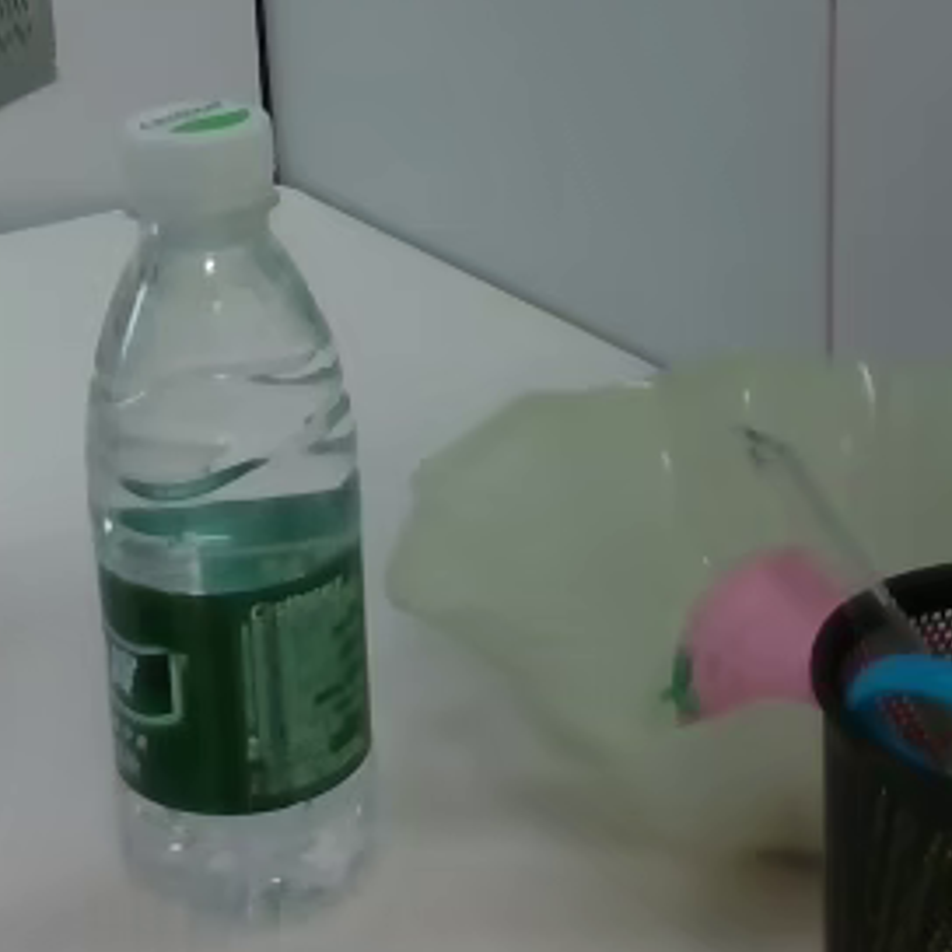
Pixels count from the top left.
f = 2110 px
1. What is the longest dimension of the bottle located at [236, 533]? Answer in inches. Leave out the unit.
7.1
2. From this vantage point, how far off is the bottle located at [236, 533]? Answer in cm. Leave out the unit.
44.3
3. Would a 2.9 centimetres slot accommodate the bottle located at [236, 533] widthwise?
Nope.
